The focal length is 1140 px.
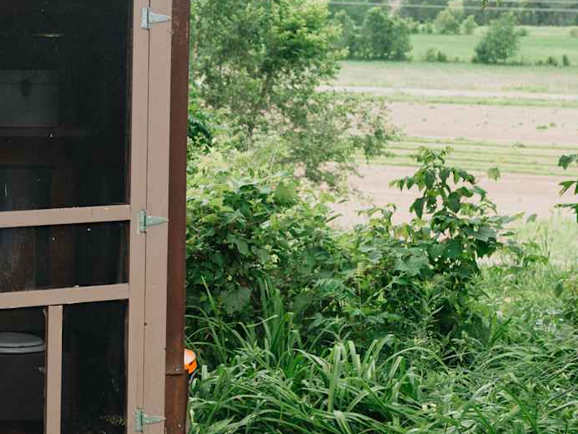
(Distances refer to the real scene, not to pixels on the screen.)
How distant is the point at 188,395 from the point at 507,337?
7.01 feet

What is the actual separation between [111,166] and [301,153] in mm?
21201

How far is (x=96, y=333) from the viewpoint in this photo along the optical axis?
455 centimetres

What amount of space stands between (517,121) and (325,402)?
49706 mm

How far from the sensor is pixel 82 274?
4.47 m

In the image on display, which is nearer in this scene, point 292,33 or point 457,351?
point 457,351

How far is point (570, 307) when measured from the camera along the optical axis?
674 centimetres

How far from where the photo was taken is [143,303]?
14.9 feet

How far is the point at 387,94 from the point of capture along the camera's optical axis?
186ft

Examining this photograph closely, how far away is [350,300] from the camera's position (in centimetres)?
603

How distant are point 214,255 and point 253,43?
70.4ft

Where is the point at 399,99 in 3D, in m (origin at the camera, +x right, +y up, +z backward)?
(5.45, 5.80, -56.77)

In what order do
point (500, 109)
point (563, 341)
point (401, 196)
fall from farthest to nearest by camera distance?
point (500, 109), point (401, 196), point (563, 341)

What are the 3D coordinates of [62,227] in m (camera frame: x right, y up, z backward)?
(-0.88, -0.04, -4.42)

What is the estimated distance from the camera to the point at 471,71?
65540mm

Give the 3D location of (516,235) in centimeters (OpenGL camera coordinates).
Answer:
(128, -10, -653)

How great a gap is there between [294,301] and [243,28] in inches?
840

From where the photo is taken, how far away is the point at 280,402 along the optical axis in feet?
16.4

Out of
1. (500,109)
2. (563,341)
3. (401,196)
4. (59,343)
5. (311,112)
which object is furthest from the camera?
(500,109)

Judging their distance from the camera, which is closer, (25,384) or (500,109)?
(25,384)

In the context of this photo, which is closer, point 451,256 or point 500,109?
point 451,256

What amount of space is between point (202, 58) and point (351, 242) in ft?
68.1

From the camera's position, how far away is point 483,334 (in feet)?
20.1
